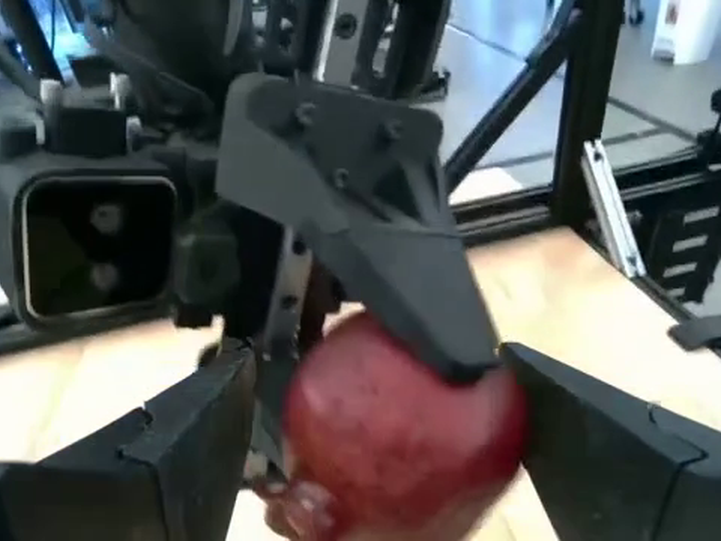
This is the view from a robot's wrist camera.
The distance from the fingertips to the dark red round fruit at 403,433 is 3.2cm.
